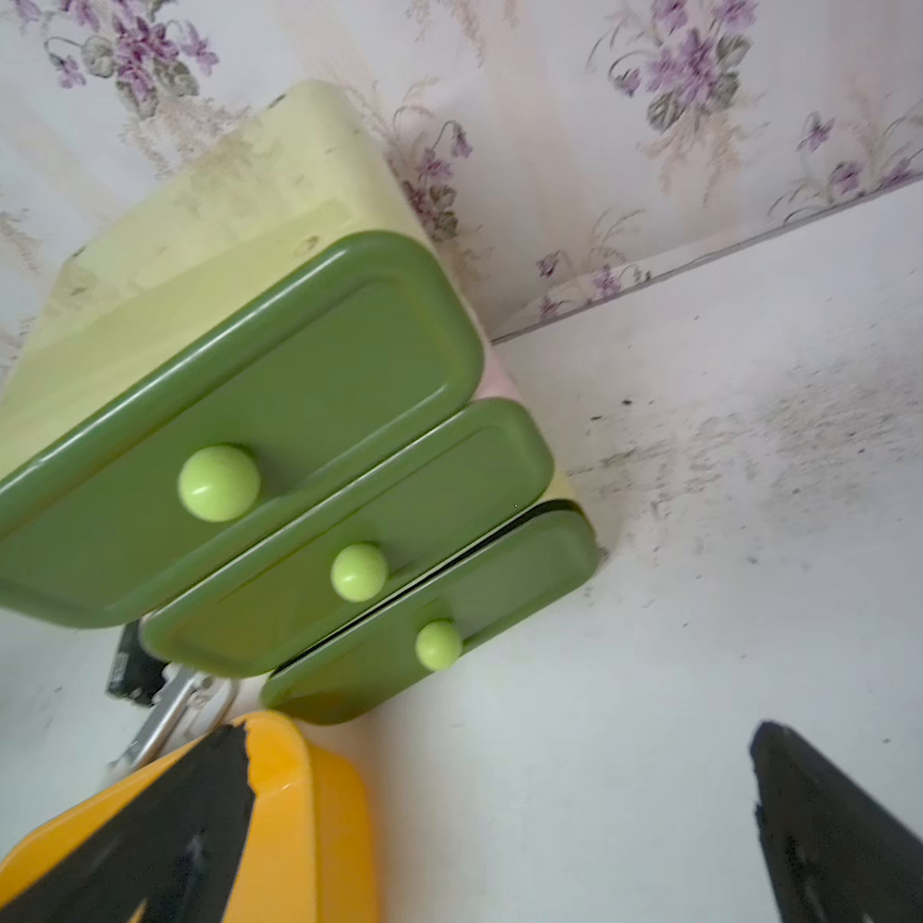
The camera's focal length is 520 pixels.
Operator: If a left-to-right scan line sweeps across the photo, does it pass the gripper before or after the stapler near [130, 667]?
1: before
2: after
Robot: 2
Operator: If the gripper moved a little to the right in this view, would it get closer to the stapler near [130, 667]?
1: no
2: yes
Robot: 1
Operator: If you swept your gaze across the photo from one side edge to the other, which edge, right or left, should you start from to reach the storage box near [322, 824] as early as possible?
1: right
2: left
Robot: 2
